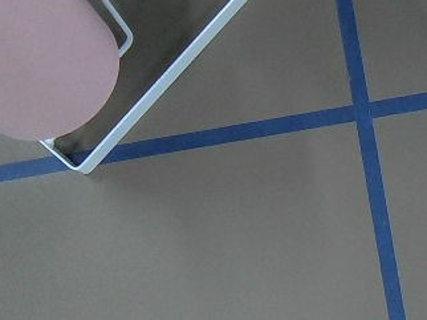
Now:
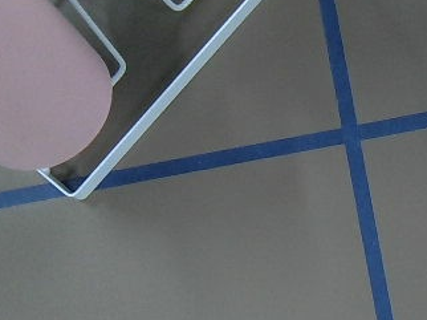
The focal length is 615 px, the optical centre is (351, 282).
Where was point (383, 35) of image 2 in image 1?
[397, 10]
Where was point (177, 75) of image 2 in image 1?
[185, 47]
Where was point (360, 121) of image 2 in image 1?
[371, 99]
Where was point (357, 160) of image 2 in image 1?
[368, 138]
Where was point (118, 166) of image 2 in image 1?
[124, 140]
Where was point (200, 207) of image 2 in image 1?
[207, 184]
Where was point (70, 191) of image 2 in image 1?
[75, 165]
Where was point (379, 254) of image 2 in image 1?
[389, 235]
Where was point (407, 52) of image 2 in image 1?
[422, 28]
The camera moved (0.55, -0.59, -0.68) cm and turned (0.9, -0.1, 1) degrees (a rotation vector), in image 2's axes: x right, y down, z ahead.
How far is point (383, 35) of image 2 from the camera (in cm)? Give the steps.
In image 1: (397, 10)
Lens distortion: small
Without the rotation = (397, 10) rotated by (-0.9, 0.1, -1) degrees = (393, 21)
Parallax in y = 21 − 35 = -14 px
Pixels from centre = 21 − 282 = -261 px
Depth = (focal length × move down − pixels from centre × move ahead) / parallax = (615 × (-0.59) − (-261) × (-0.68)) / (-14) = (-362.85 − 177.48) / (-14) = -540.33 / (-14) = 38.6 cm
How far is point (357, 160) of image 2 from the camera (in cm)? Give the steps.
In image 1: (368, 138)
Lens distortion: small
Without the rotation = (368, 138) rotated by (-0.9, 0.1, -1) degrees = (367, 148)
Parallax in y = 148 − 160 = -12 px
Pixels from centre = 148 − 282 = -134 px
Depth = (focal length × move down − pixels from centre × move ahead) / parallax = (615 × (-0.59) − (-134) × (-0.68)) / (-12) = (-362.85 − 91.12) / (-12) = -453.97 / (-12) = 37.8 cm
